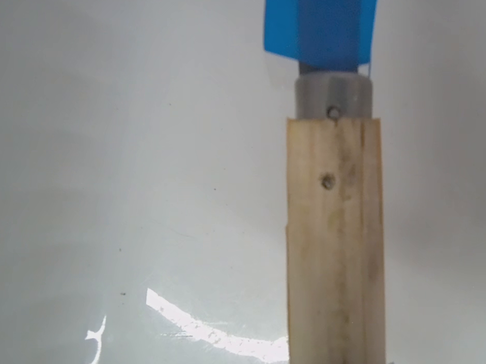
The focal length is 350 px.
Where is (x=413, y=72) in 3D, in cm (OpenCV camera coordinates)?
(7.3, -4.4, 13.7)

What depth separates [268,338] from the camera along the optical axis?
158mm

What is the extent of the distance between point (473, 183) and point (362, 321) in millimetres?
106

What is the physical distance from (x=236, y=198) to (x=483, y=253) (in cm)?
11.2

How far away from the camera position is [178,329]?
16.5cm

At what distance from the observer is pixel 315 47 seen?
0.072 meters

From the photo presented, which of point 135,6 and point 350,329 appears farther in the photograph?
point 135,6

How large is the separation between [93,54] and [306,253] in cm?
13.4

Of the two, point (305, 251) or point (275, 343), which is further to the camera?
point (275, 343)

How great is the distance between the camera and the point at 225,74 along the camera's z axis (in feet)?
0.502

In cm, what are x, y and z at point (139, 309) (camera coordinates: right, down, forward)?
(-4.4, 5.4, 16.7)

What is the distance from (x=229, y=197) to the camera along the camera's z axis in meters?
0.156

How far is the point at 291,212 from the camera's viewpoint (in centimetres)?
7.3

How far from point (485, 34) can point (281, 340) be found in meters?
0.155

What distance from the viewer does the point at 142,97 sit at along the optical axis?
160 millimetres

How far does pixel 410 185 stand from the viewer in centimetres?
14.0

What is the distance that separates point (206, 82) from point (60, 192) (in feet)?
0.253

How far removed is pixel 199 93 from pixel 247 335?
0.103 metres

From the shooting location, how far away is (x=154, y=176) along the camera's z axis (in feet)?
0.529

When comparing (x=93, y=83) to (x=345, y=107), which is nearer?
(x=345, y=107)

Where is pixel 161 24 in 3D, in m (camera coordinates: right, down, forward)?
(-0.032, -0.061, 0.156)
